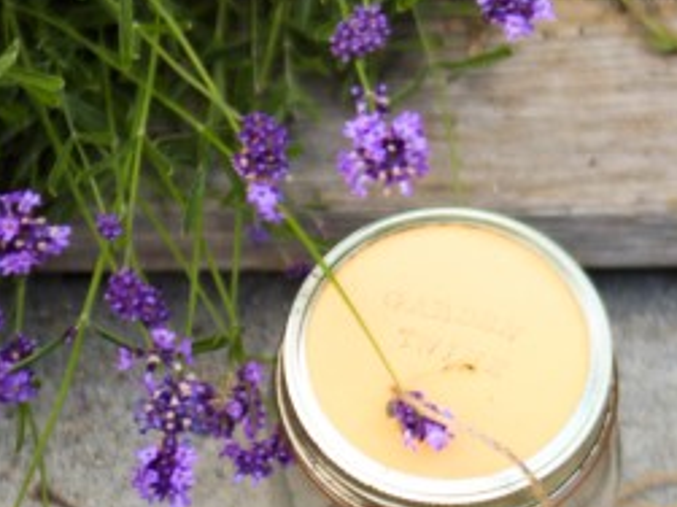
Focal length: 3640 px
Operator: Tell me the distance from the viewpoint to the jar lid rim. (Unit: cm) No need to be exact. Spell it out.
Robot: Ninety-two centimetres.
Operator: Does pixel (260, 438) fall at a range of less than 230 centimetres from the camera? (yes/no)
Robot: Yes.
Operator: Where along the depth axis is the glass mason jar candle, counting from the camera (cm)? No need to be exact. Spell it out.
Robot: Ninety-two centimetres.
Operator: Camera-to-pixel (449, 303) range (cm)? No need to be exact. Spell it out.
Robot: Ninety-five centimetres.
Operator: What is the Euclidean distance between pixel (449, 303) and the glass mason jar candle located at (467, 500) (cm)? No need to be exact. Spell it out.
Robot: Six centimetres.
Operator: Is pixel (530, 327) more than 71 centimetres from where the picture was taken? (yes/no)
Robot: Yes.
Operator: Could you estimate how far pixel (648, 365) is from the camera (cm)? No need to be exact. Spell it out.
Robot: One hundred five centimetres.
